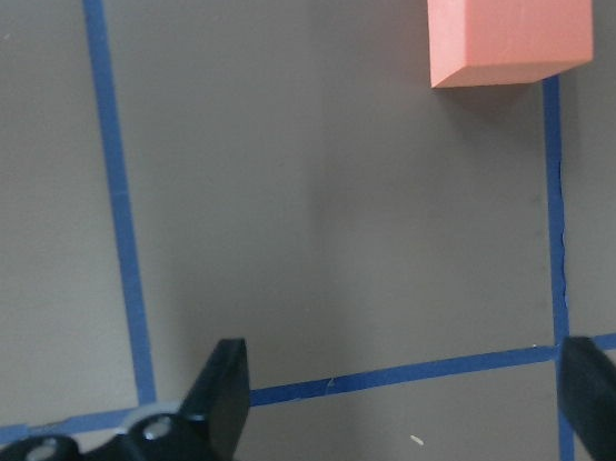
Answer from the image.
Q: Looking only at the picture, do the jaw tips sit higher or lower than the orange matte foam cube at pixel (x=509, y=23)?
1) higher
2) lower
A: 2) lower
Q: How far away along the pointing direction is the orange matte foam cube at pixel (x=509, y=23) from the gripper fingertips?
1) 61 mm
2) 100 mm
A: 2) 100 mm
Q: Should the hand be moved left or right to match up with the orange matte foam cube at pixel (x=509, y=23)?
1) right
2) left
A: 1) right
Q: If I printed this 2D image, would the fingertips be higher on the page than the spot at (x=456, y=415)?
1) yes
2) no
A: 1) yes
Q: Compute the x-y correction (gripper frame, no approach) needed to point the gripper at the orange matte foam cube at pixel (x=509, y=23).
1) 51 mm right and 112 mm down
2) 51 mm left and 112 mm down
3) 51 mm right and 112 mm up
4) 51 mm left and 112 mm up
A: 3) 51 mm right and 112 mm up
